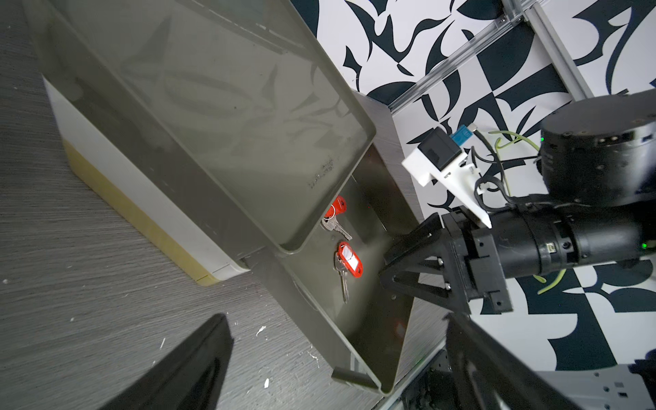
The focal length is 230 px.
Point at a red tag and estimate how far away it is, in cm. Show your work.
Location: (347, 255)
Endpoints: (339, 243), (361, 275)
Size in pixels = √((361 − 339)² + (275 − 243)²) = 39 px
Actual size ≈ 4.9 cm
Distance from the camera = focal length × actual size / size in pixels = 230 × 4.9 / 39 = 28.9 cm
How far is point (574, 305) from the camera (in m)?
0.567
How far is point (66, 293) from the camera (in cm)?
21.8
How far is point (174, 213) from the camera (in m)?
0.186
